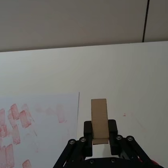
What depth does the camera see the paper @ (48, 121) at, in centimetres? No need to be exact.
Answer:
~31 centimetres
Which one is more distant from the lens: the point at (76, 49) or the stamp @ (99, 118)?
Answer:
the point at (76, 49)
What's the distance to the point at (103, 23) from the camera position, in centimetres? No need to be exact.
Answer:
~37 centimetres
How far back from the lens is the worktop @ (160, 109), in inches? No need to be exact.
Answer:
~11 inches
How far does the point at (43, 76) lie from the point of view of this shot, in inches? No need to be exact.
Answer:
~15 inches
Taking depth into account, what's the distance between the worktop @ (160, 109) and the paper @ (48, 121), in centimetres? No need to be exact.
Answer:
~21 centimetres
